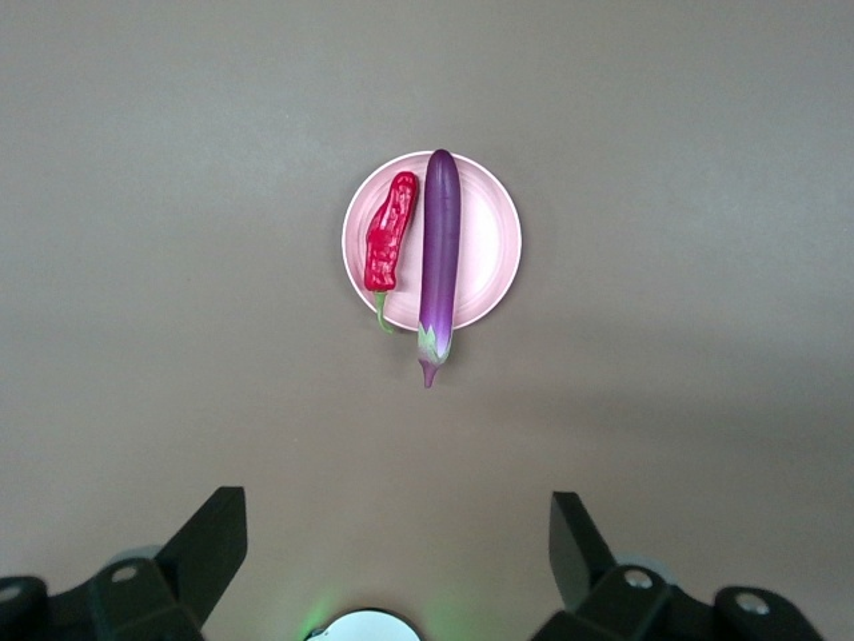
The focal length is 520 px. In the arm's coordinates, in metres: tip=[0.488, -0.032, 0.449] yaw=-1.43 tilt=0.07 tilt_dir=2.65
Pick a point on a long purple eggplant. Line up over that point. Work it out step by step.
Long purple eggplant: pixel (443, 176)
Going straight down, the gripper lands at: (437, 331)
Gap right in the image ≈ 0.009 m
Gap up in the image ≈ 0.160 m
Image right, in the arm's axes = (cos(yaw), sin(yaw)) = (cos(-1.43), sin(-1.43)) = (0.140, -0.990)
Image up, in the arm's axes = (-sin(yaw), cos(yaw)) = (0.990, 0.140)
Move = gap right * image right + gap up * image up = 0.009 * (0.140, -0.990) + 0.160 * (0.990, 0.140) = (0.160, 0.013) m
New position = tip + move = (0.488, -0.032) + (0.160, 0.013) = (0.648, -0.019) m
Length of the move = sqrt(0.160^2 + 0.013^2) = 0.161 m
Lined up before the move (within 0.02 m)? 0.161 >= 0.02, so no
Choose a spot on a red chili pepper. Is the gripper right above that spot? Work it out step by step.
Red chili pepper: pixel (383, 237)
Going straight down, the gripper lands at: (437, 331)
Gap right in the image ≈ -0.058 m
Gap up in the image ≈ 0.100 m
Image right, in the arm's axes = (cos(yaw), sin(yaw)) = (cos(-1.43), sin(-1.43)) = (0.140, -0.990)
Image up, in the arm's axes = (-sin(yaw), cos(yaw)) = (0.990, 0.140)
Move = gap right * image right + gap up * image up = -0.058 * (0.140, -0.990) + 0.100 * (0.990, 0.140) = (0.091, 0.071) m
New position = tip + move = (0.488, -0.032) + (0.091, 0.071) = (0.579, 0.039) m
Length of the move = sqrt(0.091^2 + 0.071^2) = 0.115 m
Lined up (within 0.02 m)? 0.115 >= 0.02, so no
